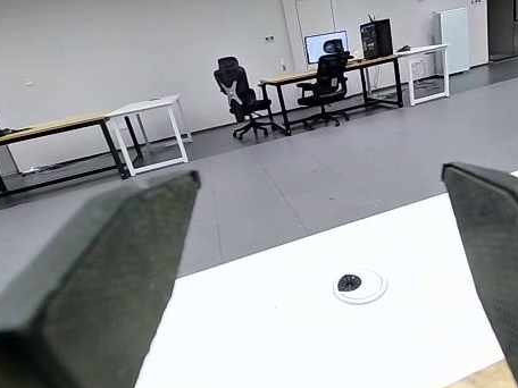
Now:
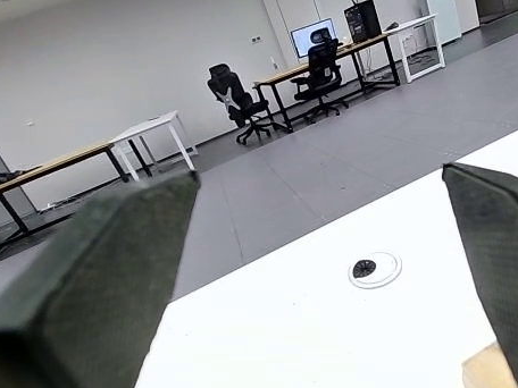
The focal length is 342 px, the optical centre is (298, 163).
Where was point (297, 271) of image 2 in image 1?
[281, 275]
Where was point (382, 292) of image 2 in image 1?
[367, 309]
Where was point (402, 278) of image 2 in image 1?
[386, 298]
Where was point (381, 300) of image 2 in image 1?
[362, 316]
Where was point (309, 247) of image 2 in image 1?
[297, 253]
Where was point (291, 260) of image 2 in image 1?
[277, 263]
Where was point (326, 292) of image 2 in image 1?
[309, 300]
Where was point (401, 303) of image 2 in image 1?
[382, 323]
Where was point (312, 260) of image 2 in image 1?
[299, 266]
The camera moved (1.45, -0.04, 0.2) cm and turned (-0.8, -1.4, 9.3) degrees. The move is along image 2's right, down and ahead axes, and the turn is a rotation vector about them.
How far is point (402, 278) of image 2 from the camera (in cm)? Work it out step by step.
Same point in image 1: (386, 298)
Lens distortion: small
With the camera's turn undone = (386, 298) rotated by (0.8, 1.4, -9.3) degrees = (415, 277)
Parallax in x = 415 - 402 = 13 px
Pixels from centre = 415 - 298 = 117 px
Depth = (focal length · move right - pixels from centre · move ahead) / parallax = (342 · 1.45 - 117 · 0.2) / 13 = (495.9 - 23.4) / 13 = 472.5 / 13 = 36.3 cm
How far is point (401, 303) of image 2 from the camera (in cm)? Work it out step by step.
Same point in image 1: (382, 323)
Lens distortion: small
With the camera's turn undone = (382, 323) rotated by (0.8, 1.4, -9.3) degrees = (415, 302)
Parallax in x = 415 - 401 = 14 px
Pixels from centre = 415 - 298 = 117 px
Depth = (focal length · move right - pixels from centre · move ahead) / parallax = (342 · 1.45 - 117 · 0.2) / 14 = (495.9 - 23.4) / 14 = 472.5 / 14 = 33.8 cm
